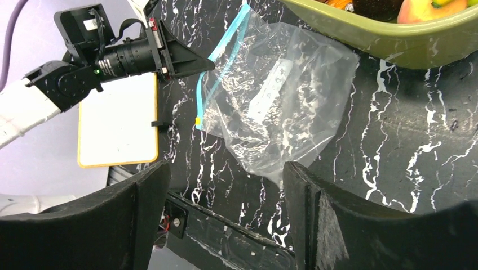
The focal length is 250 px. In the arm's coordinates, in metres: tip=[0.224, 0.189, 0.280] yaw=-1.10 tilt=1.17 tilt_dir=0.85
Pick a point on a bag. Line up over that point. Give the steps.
Bag: pixel (282, 95)
Spot straight below the gripper: (350, 169)
Gap right in the picture ≈ -0.104 m
Gap up in the picture ≈ 0.131 m
Picture right, in the arm's axes = (cos(yaw), sin(yaw)) = (cos(-1.10), sin(-1.10)) = (0.454, -0.891)
Picture up, in the arm's axes = (-sin(yaw), cos(yaw)) = (0.891, 0.454)
Move = gap right × picture right + gap up × picture up = -0.104 × (0.454, -0.891) + 0.131 × (0.891, 0.454) = (0.070, 0.152) m
Target = tip + move = (0.224, 0.189) + (0.070, 0.152) = (0.294, 0.341) m
Length of the move = √(0.070² + 0.152²) = 0.167 m
Lined up to begin with (within 0.02 m)? 0.167 ≥ 0.02, so no
